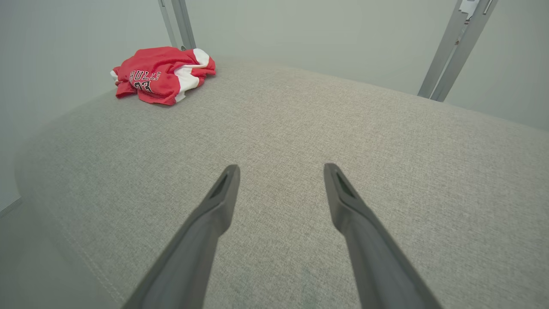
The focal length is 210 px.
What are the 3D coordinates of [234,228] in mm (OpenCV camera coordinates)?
(-37, 72, 201)

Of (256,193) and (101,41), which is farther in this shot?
(101,41)

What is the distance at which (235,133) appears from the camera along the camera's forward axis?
0.293m

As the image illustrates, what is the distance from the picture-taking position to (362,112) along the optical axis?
32.1cm

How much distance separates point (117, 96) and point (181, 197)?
11.87 inches

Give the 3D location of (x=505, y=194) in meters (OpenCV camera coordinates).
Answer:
(0.241, 0.043, 0.207)

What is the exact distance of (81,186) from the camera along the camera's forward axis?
0.854 ft

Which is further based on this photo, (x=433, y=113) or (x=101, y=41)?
(x=101, y=41)

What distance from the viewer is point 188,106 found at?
0.353 metres

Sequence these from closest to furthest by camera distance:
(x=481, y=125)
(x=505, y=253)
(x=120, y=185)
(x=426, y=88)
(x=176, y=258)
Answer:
(x=176, y=258) → (x=505, y=253) → (x=120, y=185) → (x=481, y=125) → (x=426, y=88)

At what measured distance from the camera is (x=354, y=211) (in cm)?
7.9

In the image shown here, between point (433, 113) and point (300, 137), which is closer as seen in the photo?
point (300, 137)

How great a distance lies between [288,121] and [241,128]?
68 mm

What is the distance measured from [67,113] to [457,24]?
0.883 metres

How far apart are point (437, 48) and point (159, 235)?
2.421 feet

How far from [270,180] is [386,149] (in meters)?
0.149

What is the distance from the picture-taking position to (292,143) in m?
0.272

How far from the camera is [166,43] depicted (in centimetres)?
88.0

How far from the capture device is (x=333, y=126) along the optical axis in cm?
29.5

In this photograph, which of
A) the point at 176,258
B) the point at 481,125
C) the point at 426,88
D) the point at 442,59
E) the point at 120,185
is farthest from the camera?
the point at 426,88

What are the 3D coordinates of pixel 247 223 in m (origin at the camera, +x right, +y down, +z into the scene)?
(-0.025, 0.068, 0.203)

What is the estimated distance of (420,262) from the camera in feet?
0.551

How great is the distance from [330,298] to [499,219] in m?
0.178
